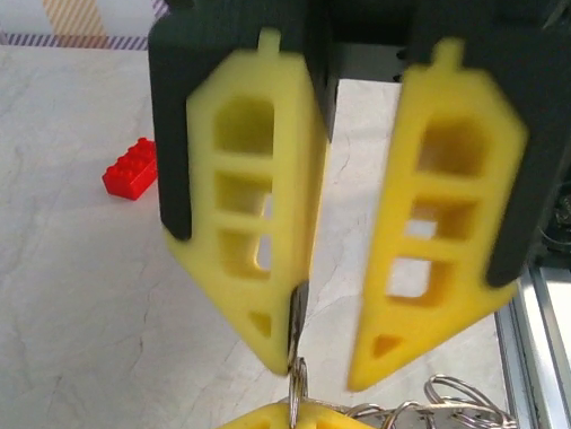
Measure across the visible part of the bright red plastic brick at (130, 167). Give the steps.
True span ≈ 3.6 cm
Edge pixels: (120, 157), (149, 185)
Span in the image = sqrt((149 - 120)^2 + (185 - 157)^2) = 40 px
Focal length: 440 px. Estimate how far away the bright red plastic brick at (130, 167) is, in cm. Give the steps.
Distance from the camera = focal length * true span / span in the image = 440 * 3.6 / 40 = 39.6 cm
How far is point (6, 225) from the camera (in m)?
0.382
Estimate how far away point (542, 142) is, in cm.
6.7
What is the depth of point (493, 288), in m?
0.077
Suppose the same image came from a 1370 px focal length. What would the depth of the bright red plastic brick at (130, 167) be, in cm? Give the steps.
Distance from the camera = focal length * true span / span in the image = 1370 * 3.6 / 40 = 123.3 cm
